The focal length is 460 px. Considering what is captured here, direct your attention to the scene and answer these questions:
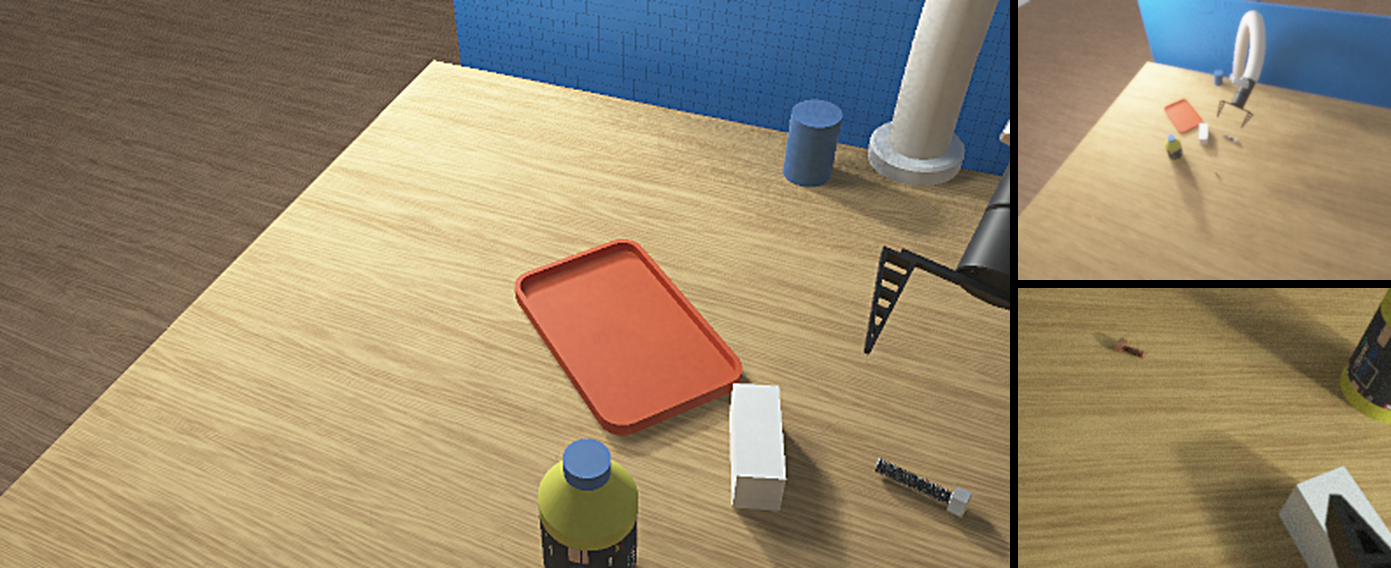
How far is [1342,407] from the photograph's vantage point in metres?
0.349

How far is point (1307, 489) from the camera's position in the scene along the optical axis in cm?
25.8

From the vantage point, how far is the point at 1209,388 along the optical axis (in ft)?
1.121

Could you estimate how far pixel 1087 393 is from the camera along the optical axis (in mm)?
324

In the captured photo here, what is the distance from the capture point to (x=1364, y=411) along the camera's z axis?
34.6cm

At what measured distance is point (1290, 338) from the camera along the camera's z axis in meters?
0.386

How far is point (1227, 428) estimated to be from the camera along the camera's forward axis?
32.4 cm

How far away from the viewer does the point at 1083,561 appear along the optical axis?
0.853 ft
